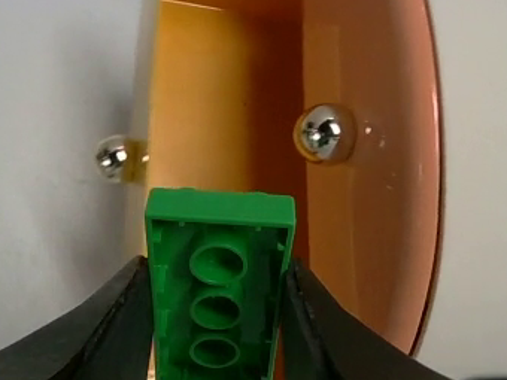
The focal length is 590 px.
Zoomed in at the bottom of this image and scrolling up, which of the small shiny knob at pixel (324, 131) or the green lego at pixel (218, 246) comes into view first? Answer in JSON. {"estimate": "the green lego"}
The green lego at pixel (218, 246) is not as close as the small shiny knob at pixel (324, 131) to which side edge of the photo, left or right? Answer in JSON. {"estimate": "right"}
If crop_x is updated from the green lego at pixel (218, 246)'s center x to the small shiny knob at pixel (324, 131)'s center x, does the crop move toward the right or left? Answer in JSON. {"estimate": "right"}
